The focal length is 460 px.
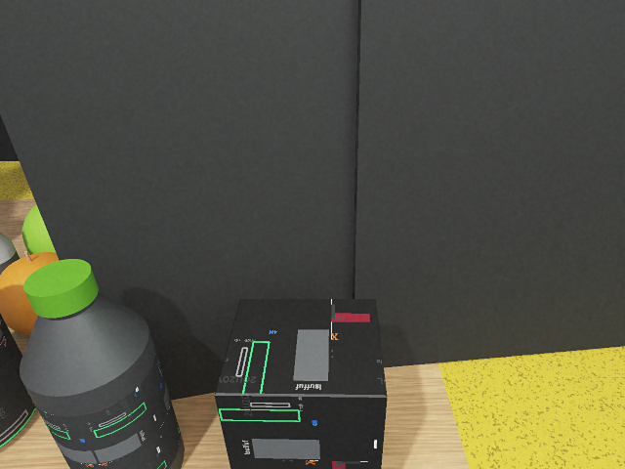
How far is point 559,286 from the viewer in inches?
13.09

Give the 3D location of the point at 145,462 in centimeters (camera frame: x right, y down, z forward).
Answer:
(-9.7, 13.3, 26.6)

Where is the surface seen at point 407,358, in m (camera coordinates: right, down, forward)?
(0.075, 0.097, 0.359)

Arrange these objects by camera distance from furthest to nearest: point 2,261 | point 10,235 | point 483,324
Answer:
1. point 10,235
2. point 2,261
3. point 483,324

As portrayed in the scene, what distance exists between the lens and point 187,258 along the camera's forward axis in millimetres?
284

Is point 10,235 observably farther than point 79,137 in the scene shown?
Yes

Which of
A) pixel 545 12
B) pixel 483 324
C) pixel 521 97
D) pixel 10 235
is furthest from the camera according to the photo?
pixel 10 235

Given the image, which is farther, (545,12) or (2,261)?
(2,261)

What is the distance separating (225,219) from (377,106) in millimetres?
110

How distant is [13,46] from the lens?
208mm

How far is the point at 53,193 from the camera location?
0.810ft

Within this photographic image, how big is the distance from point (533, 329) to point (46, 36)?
366 mm

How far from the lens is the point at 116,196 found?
0.836ft

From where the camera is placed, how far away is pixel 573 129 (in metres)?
0.267

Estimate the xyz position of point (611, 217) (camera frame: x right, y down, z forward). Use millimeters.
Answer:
(199, -11, 303)

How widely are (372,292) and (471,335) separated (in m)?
0.094

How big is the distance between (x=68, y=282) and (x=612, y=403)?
369 millimetres

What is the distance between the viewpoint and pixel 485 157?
27.2 centimetres

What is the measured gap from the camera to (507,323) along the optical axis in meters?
0.348

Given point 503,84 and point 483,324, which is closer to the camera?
point 503,84

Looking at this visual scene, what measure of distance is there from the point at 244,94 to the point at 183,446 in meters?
0.233

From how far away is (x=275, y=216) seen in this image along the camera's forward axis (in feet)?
0.922

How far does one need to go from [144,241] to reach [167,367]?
0.352 feet
